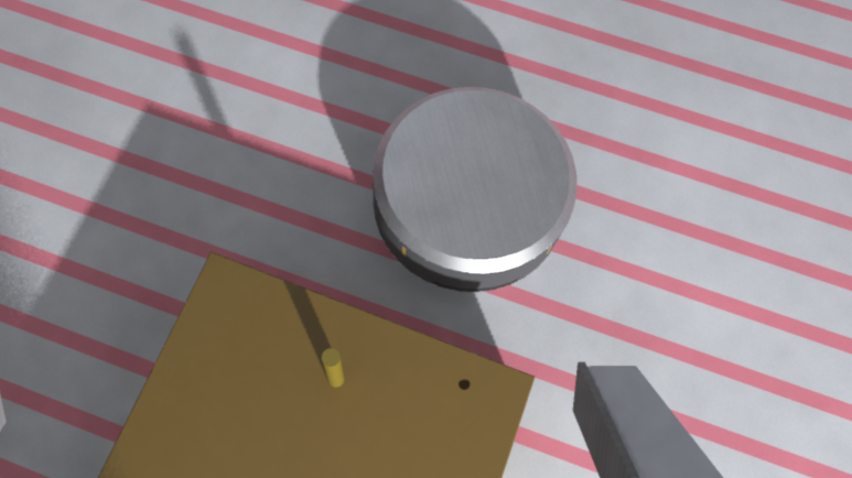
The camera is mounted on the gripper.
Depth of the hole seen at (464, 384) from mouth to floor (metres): 0.004
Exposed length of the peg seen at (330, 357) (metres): 0.037
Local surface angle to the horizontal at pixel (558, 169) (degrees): 0
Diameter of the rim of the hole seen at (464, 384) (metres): 0.004
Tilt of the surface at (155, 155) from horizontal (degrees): 0
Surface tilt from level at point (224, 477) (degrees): 0
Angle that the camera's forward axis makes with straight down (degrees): 21
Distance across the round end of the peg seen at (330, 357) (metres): 0.006
